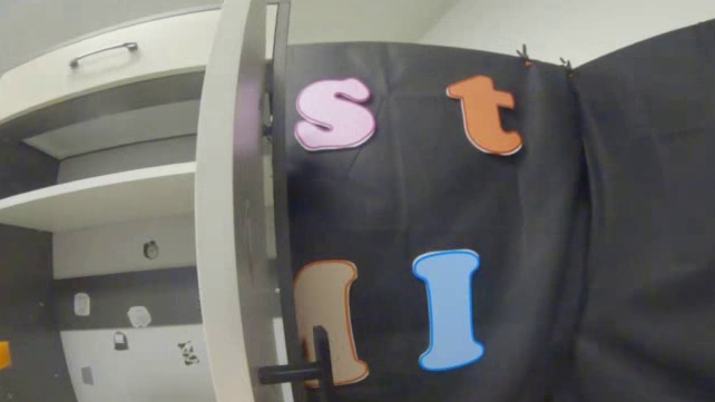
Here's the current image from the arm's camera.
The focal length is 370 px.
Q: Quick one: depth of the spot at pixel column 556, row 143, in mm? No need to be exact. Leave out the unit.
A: 831
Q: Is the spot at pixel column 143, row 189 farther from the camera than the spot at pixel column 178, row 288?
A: No
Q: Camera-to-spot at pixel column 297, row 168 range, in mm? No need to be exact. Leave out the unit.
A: 772
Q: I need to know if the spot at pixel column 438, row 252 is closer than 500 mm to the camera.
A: No
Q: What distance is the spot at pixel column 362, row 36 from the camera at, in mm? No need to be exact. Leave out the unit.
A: 2579
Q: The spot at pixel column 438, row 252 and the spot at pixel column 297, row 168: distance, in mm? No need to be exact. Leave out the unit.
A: 361
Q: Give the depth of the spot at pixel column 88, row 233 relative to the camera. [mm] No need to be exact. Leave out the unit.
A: 583
